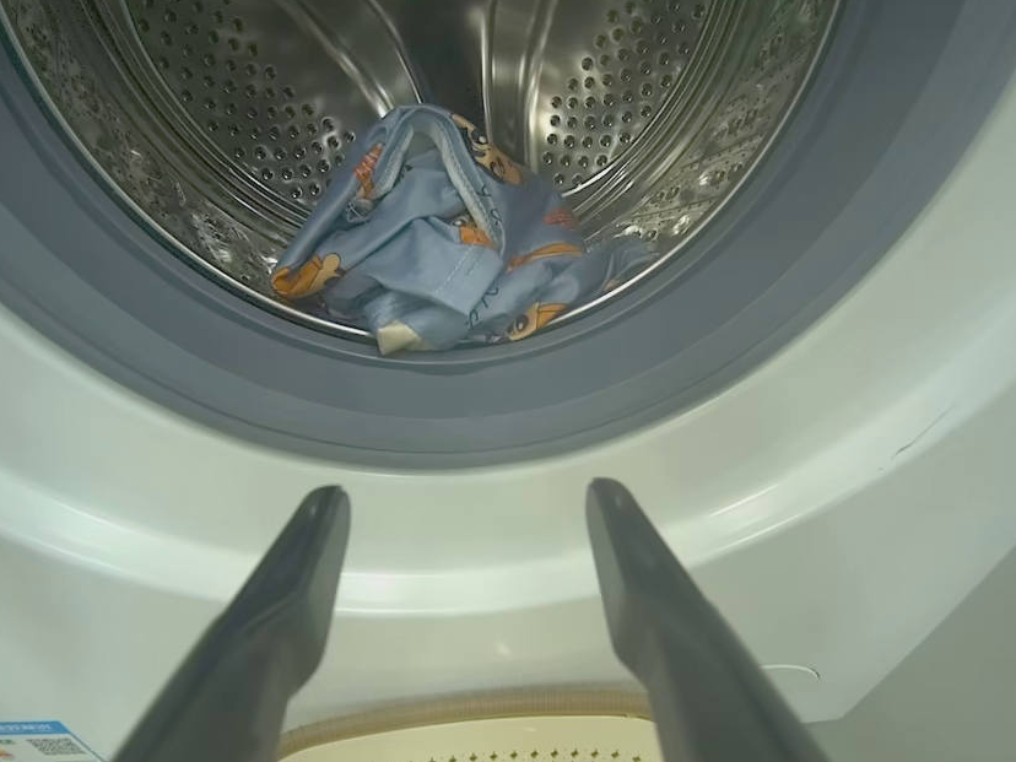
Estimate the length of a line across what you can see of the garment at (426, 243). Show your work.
Real span ≈ 12.5 cm
Opposite edges: (332, 181), (546, 323)
Apparent span = √((546 − 332)² + (323 − 181)²) = 257 px
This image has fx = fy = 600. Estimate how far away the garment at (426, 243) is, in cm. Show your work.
Depth = focal length × real span ÷ apparent span = 600 × 12.5 ÷ 257 = 29.2 cm
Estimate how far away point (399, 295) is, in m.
0.27
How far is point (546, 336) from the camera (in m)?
0.27
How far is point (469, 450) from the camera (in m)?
0.24
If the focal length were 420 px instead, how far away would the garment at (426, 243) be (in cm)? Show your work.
Depth = focal length × real span ÷ apparent span = 420 × 12.5 ÷ 257 = 20.4 cm
